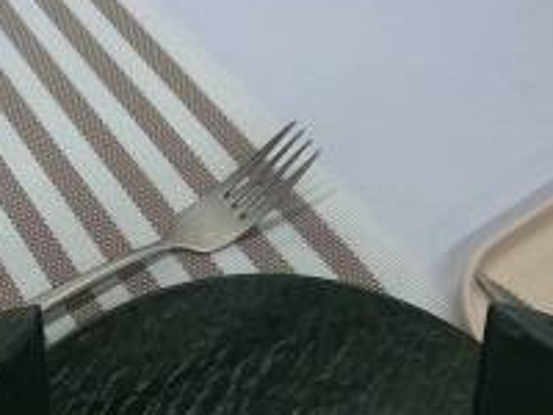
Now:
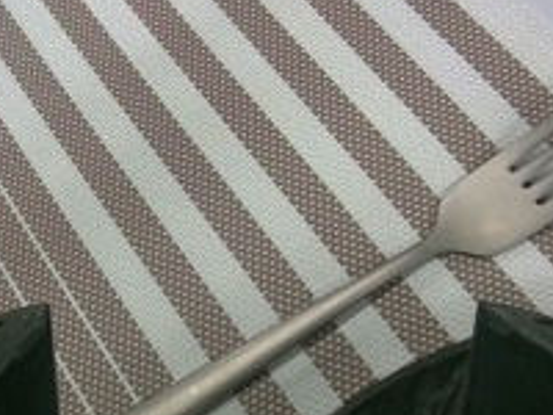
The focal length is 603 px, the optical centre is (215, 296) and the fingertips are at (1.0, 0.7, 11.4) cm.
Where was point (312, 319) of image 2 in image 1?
[76, 288]
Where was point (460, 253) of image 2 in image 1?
[187, 250]
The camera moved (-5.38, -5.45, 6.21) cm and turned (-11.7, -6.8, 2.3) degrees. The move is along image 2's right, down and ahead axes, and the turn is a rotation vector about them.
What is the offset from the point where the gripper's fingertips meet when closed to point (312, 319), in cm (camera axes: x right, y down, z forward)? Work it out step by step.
Same point in image 1: (76, 288)
Lens distortion: small
With the camera's turn undone = (76, 288) rotated by (11.7, 6.8, -2.3) degrees = (145, 168)
Disparity in x = 145 - 312 = -167 px
Pixels from centre = 145 - 215 = -70 px
Depth = (focal length × move right - pixels from centre × move ahead) / disparity = (603 × (-5.38) - (-70) × 6.21) / (-167) = (-3244.14 - (-434.7)) / (-167) = -2809.44 / (-167) = 16.8 cm
Right of the camera = (x - centre x) × depth / focal length = (312 - 215) × 16.8 / 603 = 2.7 cm
Down from the camera = (y - centre y) × depth / focal length = (319 - 296) × 16.8 / 603 = 0.6 cm
Offset = (right, down, depth) - fingertips = (2.7, 0.6, 16.8) - (1.0, 0.7, 11.4) = (1.7, -0.1, 5.4) cm
If I closed now, would that point be between the fingertips? no
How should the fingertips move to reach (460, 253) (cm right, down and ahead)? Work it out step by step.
Same point in image 1: (187, 250)
Lens distortion: small
With the camera's turn undone = (187, 250) rotated by (11.7, 6.8, -2.3) degrees = (255, 122)
Disparity in x = 255 - 460 = -205 px
Pixels from centre = 255 - 215 = 40 px
Depth = (focal length × move right - pixels from centre × move ahead) / disparity = (603 × (-5.38) - 40 × 6.21) / (-205) = (-3244.14 - 248.4) / (-205) = -3492.54 / (-205) = 17.0 cm
Right of the camera = (x - centre x) × depth / focal length = (460 - 215) × 17.0 / 603 = 6.9 cm
Down from the camera = (y - centre y) × depth / focal length = (253 - 296) × 17.0 / 603 = -1.2 cm
Offset = (right, down, depth) - fingertips = (6.9, -1.2, 17.0) - (1.0, 0.7, 11.4) = (5.9, -1.9, 5.6) cm
If I closed now, would that point be between the fingertips? no
